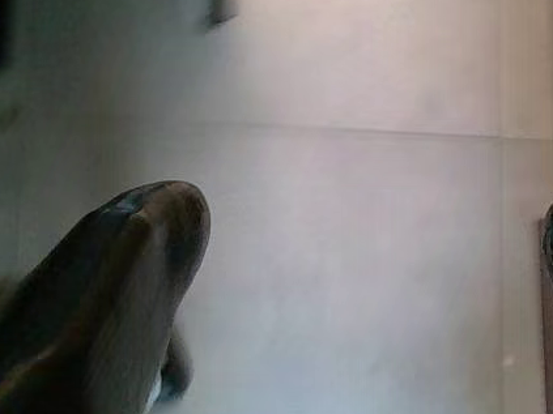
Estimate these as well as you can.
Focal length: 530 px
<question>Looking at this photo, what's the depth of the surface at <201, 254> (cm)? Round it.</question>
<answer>Approximately 11 cm.</answer>
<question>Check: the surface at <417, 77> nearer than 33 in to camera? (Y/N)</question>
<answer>Y.</answer>
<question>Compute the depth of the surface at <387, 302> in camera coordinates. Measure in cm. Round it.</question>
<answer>Approximately 63 cm.</answer>
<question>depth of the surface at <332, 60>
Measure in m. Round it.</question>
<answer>Approximately 0.64 m.</answer>
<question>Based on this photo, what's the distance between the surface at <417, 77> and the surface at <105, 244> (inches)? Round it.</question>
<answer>Approximately 25 in.</answer>
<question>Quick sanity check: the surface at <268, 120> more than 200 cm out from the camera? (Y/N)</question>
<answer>N.</answer>
